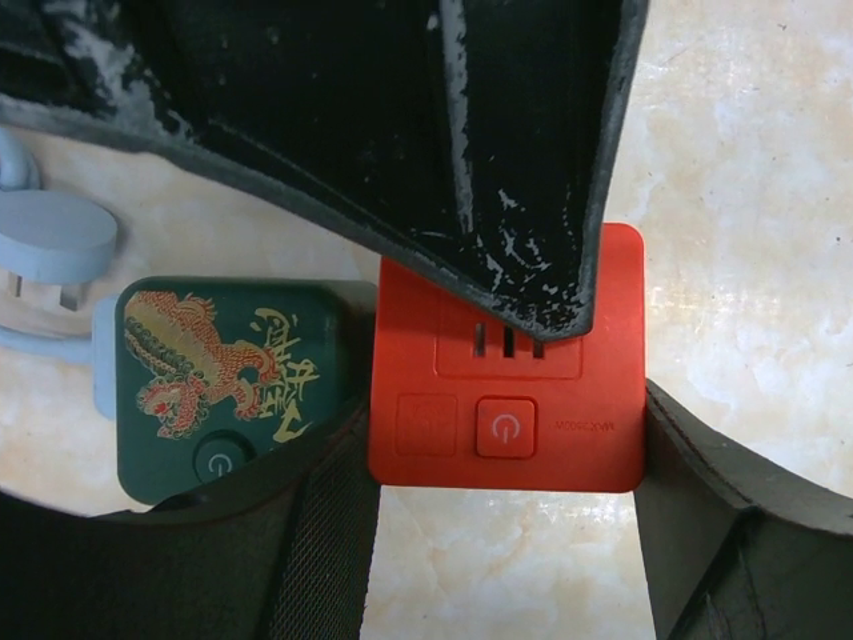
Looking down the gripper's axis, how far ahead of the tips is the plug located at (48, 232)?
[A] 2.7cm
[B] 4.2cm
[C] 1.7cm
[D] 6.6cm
[D]
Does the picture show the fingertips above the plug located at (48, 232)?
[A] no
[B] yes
[A]
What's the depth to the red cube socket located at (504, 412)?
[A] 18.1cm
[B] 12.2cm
[B]
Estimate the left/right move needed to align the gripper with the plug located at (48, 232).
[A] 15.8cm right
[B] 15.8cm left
[B]
